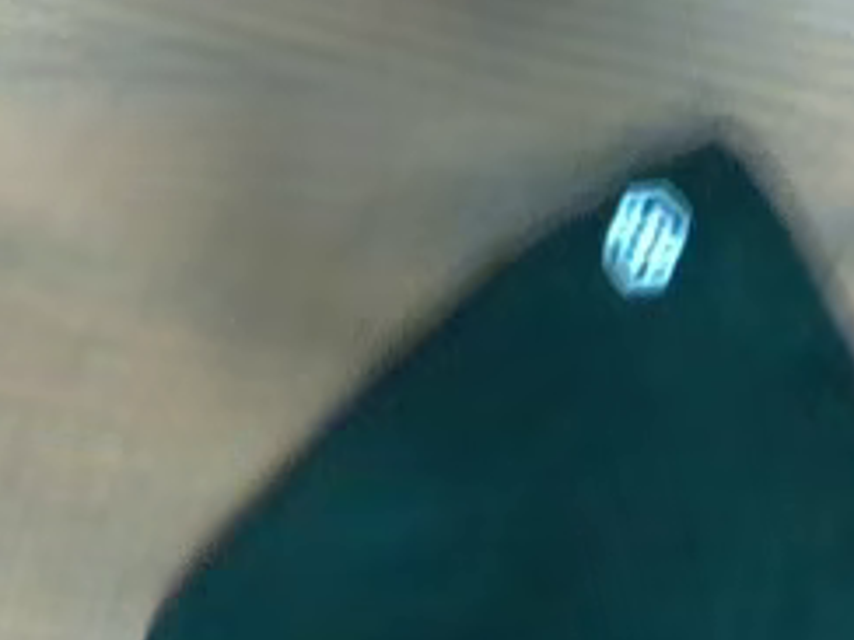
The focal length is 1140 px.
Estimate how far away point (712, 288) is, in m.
0.273
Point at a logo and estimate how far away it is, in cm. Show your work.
Location: (645, 236)
Opposite edges: (623, 291), (667, 188)
Size in the image = √((667 − 623)² + (291 − 188)²) = 112 px
True size ≈ 2.7 cm
Depth = focal length × true size / size in the image = 1140 × 2.7 / 112 = 27.5 cm
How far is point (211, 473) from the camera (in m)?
0.278
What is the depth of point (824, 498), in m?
0.263
